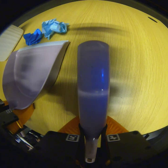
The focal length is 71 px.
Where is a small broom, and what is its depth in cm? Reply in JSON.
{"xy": [93, 86], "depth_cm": 7.8}
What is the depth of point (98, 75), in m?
0.08
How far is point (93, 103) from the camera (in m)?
0.08
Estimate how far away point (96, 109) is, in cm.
8.3
